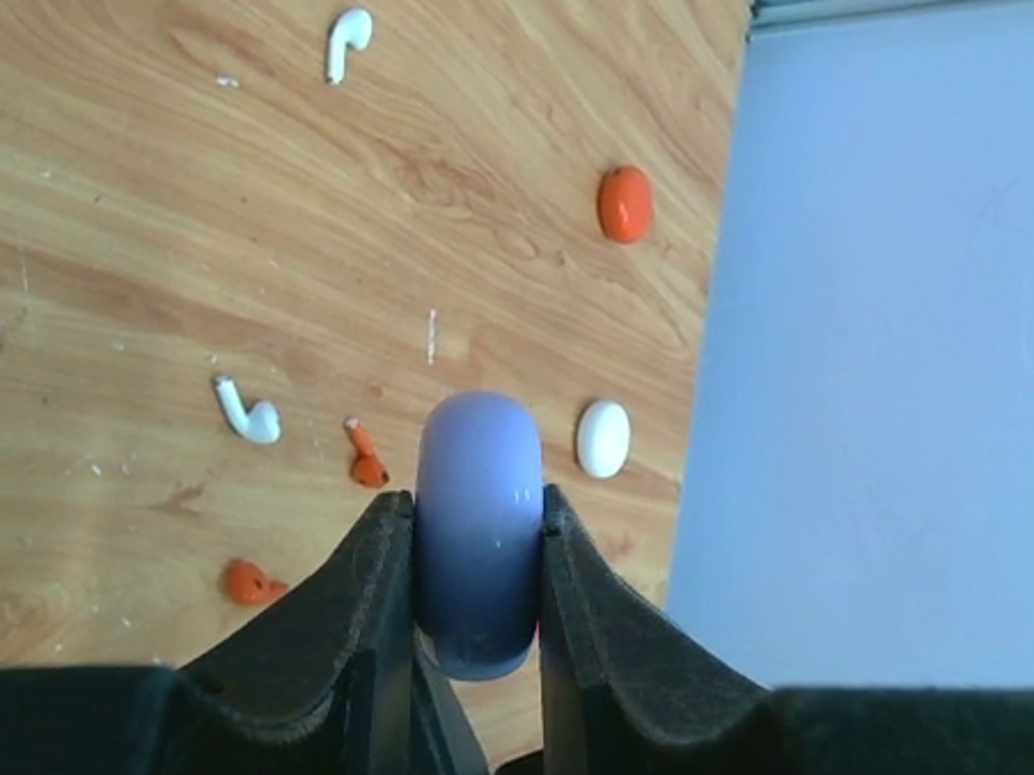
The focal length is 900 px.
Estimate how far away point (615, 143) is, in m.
0.58
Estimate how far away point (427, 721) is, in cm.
16.0
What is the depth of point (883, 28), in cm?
81.4
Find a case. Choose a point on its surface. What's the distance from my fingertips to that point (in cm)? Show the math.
Where the fingertips would meet: at (477, 530), depth ≈ 14.9 cm
Case: at (482, 471), depth ≈ 13.6 cm
Ahead = object depth − fingertip depth = 13.6 − 14.9 = -1.3 cm
Right of the fingertips ≈ 0.1 cm
Down from the fingertips ≈ -1.1 cm
Total distance = √(ahead² + right² + down²) = √((-1.3)² + 0.1² + (-1.1)²) = 1.7 cm
